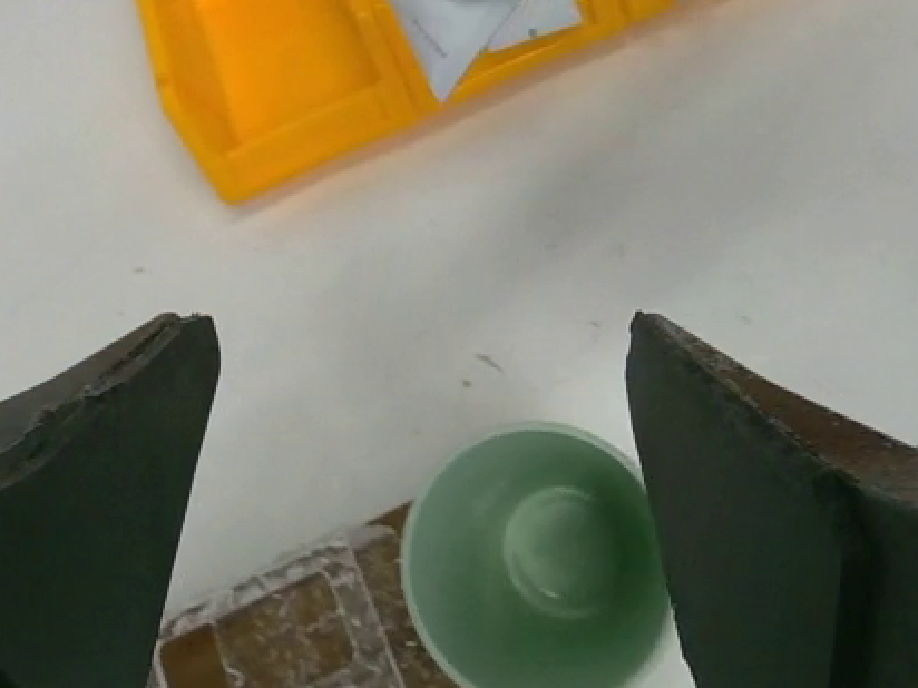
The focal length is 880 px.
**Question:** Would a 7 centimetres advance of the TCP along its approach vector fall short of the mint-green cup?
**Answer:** no

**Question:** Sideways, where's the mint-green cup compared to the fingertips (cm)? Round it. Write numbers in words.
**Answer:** right: five centimetres

